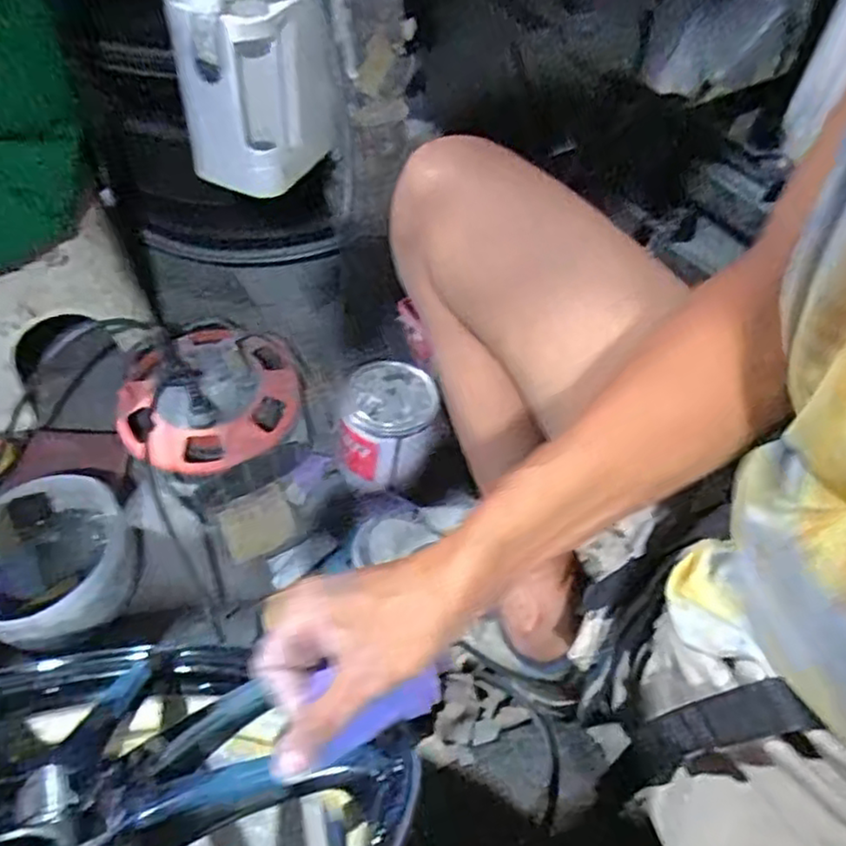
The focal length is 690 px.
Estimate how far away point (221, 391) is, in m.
0.738
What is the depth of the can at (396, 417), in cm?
77.5
